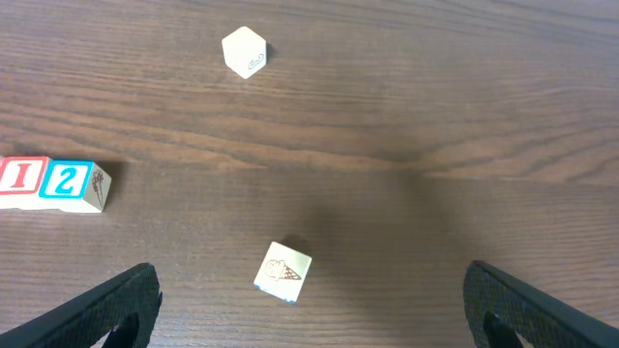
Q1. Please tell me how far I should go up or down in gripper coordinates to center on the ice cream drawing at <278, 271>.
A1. 0.074 m down

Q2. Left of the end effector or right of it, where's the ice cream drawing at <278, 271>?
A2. left

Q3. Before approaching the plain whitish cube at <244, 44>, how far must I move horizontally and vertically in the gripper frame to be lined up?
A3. 0.059 m left, then 0.059 m up

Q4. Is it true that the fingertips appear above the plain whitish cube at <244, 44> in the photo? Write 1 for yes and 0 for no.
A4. 0

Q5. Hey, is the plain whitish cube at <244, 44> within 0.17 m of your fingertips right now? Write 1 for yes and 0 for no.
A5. 0

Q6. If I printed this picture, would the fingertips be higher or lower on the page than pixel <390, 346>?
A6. higher

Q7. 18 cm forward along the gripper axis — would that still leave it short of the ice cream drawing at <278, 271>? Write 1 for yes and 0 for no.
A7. 0

